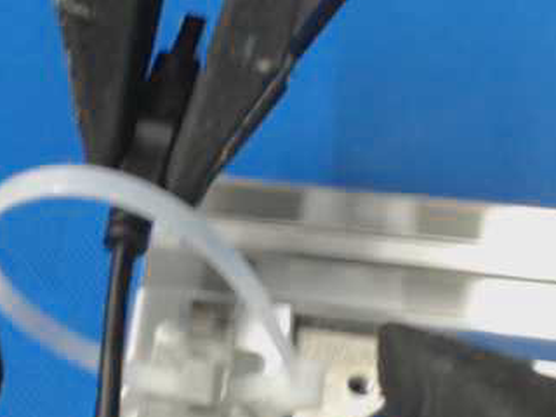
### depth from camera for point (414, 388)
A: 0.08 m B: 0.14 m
B

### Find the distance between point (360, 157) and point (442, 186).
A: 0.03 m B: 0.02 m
B

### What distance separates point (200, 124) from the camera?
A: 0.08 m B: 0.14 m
B

